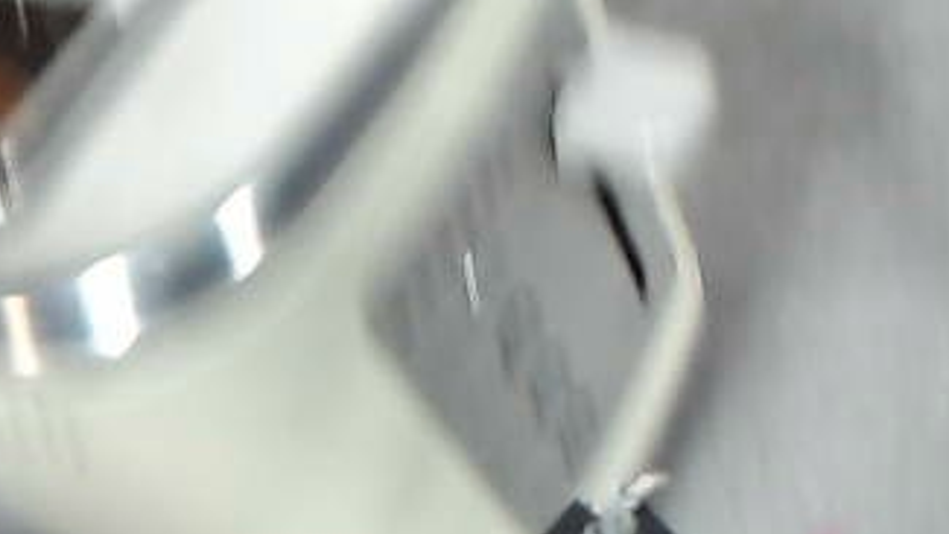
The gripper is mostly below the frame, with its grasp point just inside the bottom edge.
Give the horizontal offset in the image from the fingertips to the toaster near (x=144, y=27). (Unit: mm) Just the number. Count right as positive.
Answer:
-83
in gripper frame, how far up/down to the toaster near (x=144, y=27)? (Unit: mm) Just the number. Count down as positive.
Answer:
-30
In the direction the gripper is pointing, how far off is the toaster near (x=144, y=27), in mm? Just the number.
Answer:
113
